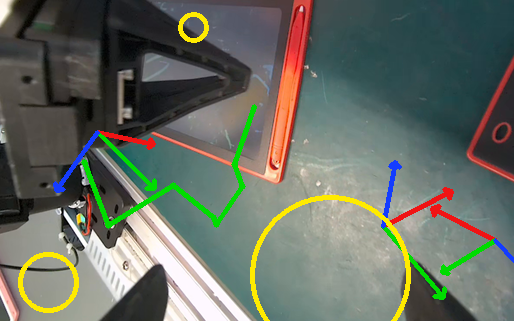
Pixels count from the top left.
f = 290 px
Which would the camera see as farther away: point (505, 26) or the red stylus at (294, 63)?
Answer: the red stylus at (294, 63)
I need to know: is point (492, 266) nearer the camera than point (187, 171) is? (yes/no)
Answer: yes
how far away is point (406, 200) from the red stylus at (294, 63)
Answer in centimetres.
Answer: roughly 12 cm
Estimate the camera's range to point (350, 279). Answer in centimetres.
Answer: roughly 22 cm
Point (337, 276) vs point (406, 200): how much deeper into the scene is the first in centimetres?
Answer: roughly 3 cm
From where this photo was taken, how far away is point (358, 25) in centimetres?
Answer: roughly 20 cm
